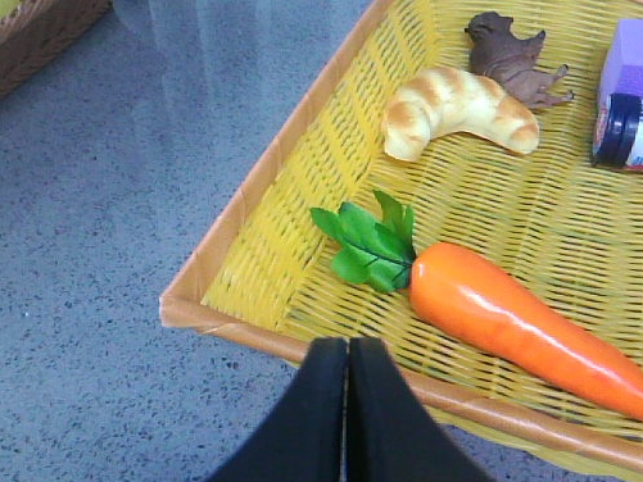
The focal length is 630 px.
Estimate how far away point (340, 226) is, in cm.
33.2
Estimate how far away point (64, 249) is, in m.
0.376
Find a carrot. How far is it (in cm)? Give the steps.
Pixel: (460, 292)
Edges: (481, 348), (516, 282)
Size in pixels = sqrt((516 - 481)^2 + (348 - 282)^2) = 75 px
Real size: about 3.7 cm
Depth = focal length * real size / size in pixels = 630 * 3.7 / 75 = 31.1 cm
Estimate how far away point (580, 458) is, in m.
0.225
